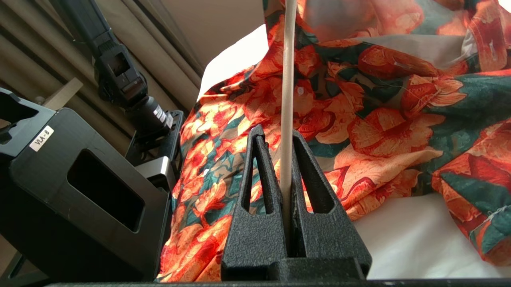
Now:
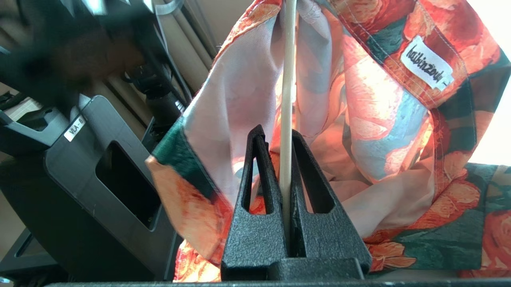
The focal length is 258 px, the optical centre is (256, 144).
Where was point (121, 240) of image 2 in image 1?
[102, 241]
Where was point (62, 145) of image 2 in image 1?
[28, 155]
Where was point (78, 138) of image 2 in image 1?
[46, 147]
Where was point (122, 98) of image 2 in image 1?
[112, 120]
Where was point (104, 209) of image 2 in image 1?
[80, 213]
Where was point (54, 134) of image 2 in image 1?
[18, 146]
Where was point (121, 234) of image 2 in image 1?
[102, 236]
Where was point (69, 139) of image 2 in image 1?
[36, 149]
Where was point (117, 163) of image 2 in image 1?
[92, 170]
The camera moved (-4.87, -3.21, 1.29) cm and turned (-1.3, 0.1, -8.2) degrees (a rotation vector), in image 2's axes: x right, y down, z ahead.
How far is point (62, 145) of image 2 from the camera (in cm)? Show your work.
In image 1: (28, 155)
Lens distortion: small
With the camera's turn undone = (28, 155) rotated by (1.3, -0.1, 8.2) degrees = (28, 116)
Parallax in x = 28 − 62 = -34 px
Pixels from centre = 28 − 256 = -228 px
Depth = (focal length × move right − pixels from centre × move ahead) ÷ parallax = (258 × (-4.87) − (-228) × 1.29) ÷ (-34) = (-1256.46 − (-294.12)) ÷ (-34) = -962.34 ÷ (-34) = 28.3 cm
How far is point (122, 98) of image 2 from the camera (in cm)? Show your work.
In image 1: (112, 120)
Lens distortion: small
With the camera's turn undone = (112, 120) rotated by (1.3, -0.1, 8.2) degrees = (116, 94)
Parallax in x = 116 − 122 = -6 px, too small to triangulate
Depth by eye ≈ 182.3 cm
